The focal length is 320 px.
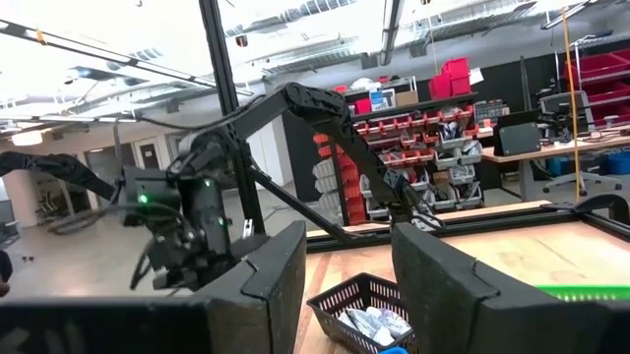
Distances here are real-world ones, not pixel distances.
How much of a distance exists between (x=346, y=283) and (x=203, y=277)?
0.203 metres

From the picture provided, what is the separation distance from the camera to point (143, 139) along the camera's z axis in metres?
4.314

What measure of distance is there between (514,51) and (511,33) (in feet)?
0.767

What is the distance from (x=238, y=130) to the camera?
485 millimetres

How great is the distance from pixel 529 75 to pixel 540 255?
14.278 feet

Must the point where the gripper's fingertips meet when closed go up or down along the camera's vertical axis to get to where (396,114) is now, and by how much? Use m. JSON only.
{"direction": "up", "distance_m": 0.473}

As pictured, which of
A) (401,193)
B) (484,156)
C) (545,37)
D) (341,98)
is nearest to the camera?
(341,98)

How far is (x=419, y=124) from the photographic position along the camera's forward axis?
2.190 meters

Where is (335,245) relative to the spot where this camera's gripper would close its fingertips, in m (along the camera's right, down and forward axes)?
(0.034, 0.135, 0.633)

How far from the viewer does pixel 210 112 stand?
15.331 feet

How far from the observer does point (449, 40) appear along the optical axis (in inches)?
169.34

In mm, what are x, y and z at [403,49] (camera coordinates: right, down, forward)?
(1210, -1802, 4428)

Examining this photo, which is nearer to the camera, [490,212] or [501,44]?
[490,212]

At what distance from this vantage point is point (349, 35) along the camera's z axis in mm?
4282

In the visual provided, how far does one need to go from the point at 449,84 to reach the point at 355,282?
1.996m

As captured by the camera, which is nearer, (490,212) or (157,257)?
(157,257)

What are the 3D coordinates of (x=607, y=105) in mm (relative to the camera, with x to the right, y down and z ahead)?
(2699, -679, 2929)

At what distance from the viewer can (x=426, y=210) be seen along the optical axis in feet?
2.403

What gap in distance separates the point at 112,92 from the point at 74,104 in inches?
22.21

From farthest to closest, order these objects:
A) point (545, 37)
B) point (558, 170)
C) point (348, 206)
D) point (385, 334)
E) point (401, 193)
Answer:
point (545, 37) > point (558, 170) > point (348, 206) > point (401, 193) > point (385, 334)

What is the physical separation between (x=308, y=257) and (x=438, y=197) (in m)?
1.801

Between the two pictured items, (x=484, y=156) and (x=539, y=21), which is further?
(x=539, y=21)

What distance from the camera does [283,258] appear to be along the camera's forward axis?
0.250 feet

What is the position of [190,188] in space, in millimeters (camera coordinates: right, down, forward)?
(-167, 12, 423)

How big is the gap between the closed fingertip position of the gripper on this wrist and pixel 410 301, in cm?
3.0

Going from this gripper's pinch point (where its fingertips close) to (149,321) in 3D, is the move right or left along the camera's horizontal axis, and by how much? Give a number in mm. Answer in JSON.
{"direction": "left", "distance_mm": 29}

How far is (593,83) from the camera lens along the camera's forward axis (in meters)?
3.047
